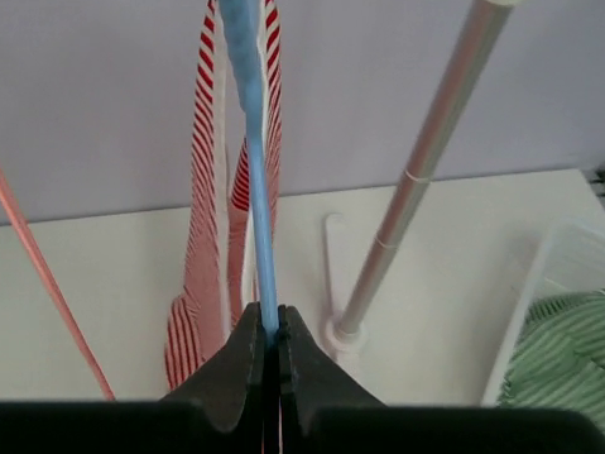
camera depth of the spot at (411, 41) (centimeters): 57.4
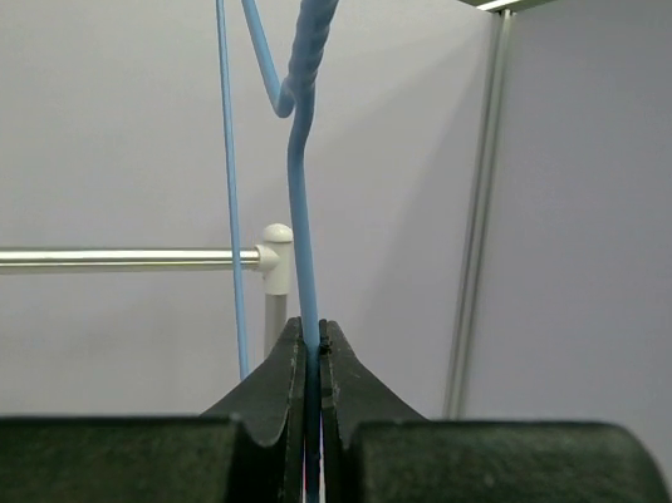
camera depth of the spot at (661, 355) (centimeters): 72.9
